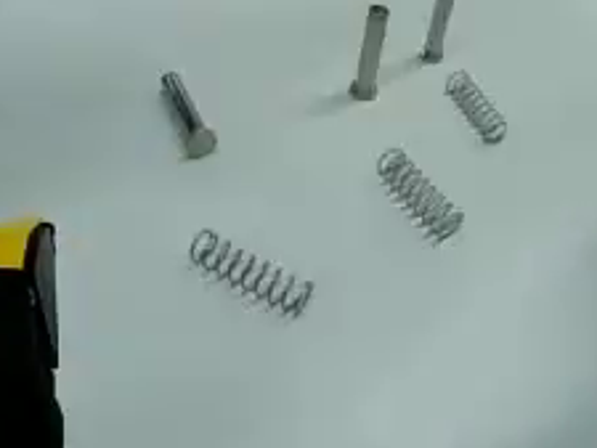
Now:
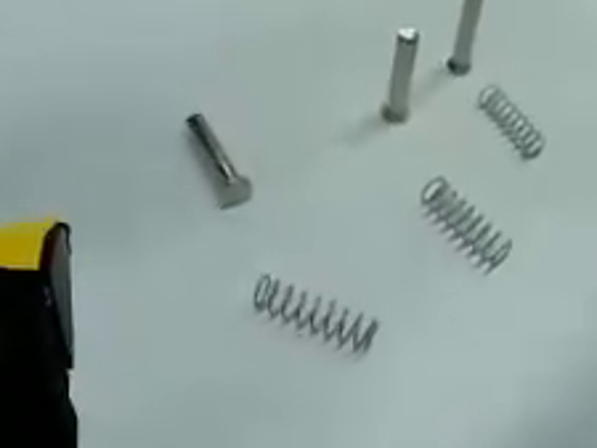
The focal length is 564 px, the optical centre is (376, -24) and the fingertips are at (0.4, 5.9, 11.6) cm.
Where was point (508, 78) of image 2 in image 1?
[476, 67]
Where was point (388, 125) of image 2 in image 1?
[356, 102]
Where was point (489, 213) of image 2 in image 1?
[442, 187]
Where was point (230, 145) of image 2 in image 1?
[199, 102]
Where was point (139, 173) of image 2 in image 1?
[109, 129]
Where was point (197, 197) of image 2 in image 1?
[163, 147]
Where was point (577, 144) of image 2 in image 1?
[542, 135]
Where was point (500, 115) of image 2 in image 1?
[466, 101]
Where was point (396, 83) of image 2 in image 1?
[366, 60]
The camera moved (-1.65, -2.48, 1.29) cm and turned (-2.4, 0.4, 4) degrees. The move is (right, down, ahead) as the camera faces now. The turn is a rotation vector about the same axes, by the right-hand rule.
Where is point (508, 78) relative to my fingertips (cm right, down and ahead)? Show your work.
Same point in image 1: (476, 67)
Lens distortion: small
Without the rotation = (476, 67) rotated by (2.4, -0.4, -4) degrees = (477, 36)
Parallax in y = 36 - 78 = -42 px
Pixels from centre = 36 - (-24) = 60 px
Depth = (focal length * move down - pixels from centre * move ahead) / parallax = (564 * (-2.48) - 60 * 1.29) / (-42) = (-1398.72 - 77.4) / (-42) = -1476.12 / (-42) = 35.1 cm
Right of the camera ~ 8.5 cm
Down from the camera ~ 6.5 cm
From the fingertips = (right, down, depth) - fingertips = (8.5, 6.5, 35.1) - (0.4, 5.9, 11.6) = (8.1, 0.6, 23.5) cm
Is that point where the fingertips would close? no
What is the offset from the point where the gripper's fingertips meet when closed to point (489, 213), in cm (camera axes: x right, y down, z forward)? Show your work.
Same point in image 1: (442, 187)
Lens distortion: too large to triangulate
Depth by eye ~ 26.2 cm
Right of the camera ~ 5.7 cm
Down from the camera ~ 11.9 cm
From the fingertips = (right, down, depth) - fingertips = (5.7, 11.9, 26.2) - (0.4, 5.9, 11.6) = (5.3, 6.0, 14.6) cm
Is that point where the fingertips would close? no
